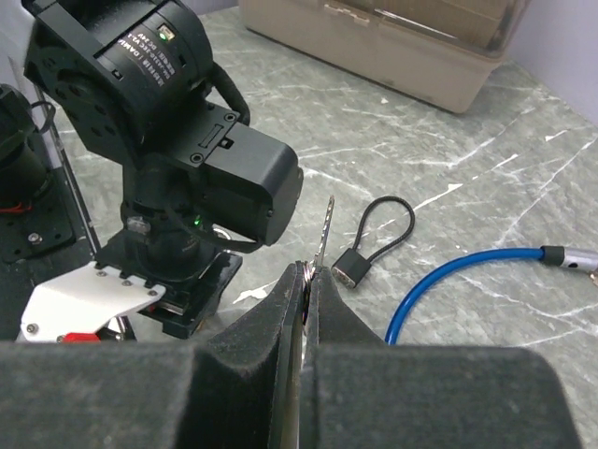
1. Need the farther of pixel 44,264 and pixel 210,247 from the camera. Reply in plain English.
Probably pixel 44,264.
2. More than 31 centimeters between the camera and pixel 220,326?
Yes
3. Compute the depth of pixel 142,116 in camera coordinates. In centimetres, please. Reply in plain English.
I'd estimate 21.0 centimeters.
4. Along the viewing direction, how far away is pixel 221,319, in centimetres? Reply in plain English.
Estimated at 42.6 centimeters.
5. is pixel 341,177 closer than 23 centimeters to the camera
No
